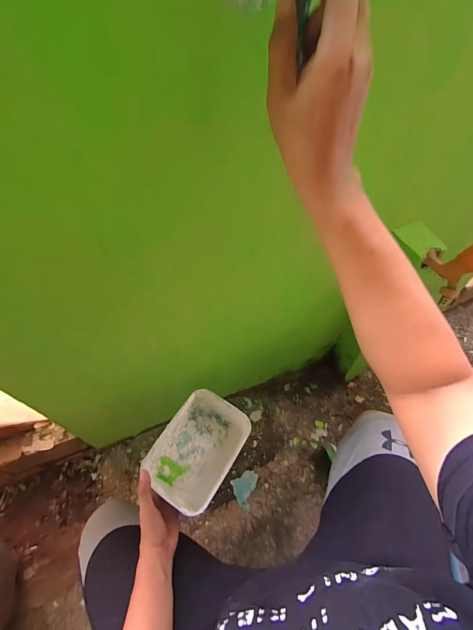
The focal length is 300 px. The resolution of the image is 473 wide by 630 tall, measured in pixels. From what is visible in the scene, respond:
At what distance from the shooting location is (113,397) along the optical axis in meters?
0.72

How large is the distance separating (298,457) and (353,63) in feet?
3.01

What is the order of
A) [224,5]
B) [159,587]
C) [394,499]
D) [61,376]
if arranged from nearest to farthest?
[224,5] → [159,587] → [394,499] → [61,376]

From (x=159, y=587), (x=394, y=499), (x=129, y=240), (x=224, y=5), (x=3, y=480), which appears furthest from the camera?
(x=3, y=480)

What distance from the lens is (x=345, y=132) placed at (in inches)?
9.31

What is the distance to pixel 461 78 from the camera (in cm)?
42.1

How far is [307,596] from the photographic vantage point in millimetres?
346

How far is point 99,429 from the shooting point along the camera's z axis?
2.589 ft

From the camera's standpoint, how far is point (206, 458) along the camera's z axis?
0.62 metres

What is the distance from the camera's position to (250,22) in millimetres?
274

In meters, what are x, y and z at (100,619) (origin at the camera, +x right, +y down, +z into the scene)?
(-0.226, 0.505, 0.495)

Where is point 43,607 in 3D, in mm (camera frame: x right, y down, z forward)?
(-451, 683, 699)

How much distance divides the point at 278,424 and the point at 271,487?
0.598 ft

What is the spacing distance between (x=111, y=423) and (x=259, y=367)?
43.4cm

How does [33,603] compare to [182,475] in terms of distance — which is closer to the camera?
[182,475]

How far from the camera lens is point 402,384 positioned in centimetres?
30.7

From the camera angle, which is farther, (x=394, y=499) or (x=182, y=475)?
(x=182, y=475)

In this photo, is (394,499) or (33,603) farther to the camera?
(33,603)

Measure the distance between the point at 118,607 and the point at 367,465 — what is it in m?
0.49

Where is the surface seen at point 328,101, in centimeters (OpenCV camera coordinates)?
(6.7, -15.6, 21.9)

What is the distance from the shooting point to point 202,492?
0.58 m

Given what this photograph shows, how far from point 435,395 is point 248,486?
70.9cm

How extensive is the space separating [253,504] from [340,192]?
2.752 ft
